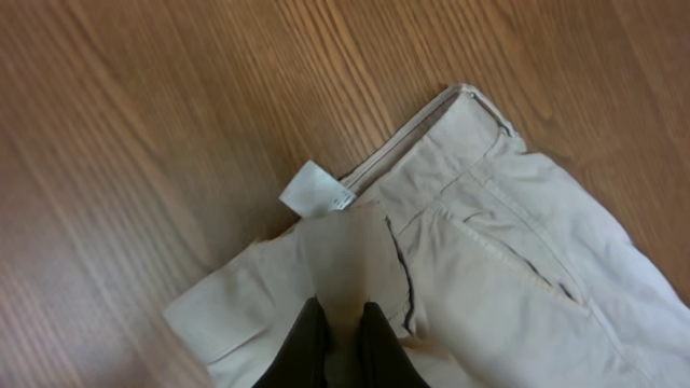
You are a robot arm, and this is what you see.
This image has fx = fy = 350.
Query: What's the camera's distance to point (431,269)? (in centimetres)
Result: It's roughly 26.8 cm from the lens.
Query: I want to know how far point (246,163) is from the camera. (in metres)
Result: About 0.253 m.
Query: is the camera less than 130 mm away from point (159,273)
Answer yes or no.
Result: no
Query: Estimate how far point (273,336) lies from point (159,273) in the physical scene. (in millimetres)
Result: Approximately 93 mm.
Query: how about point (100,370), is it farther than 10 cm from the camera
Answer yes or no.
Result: yes
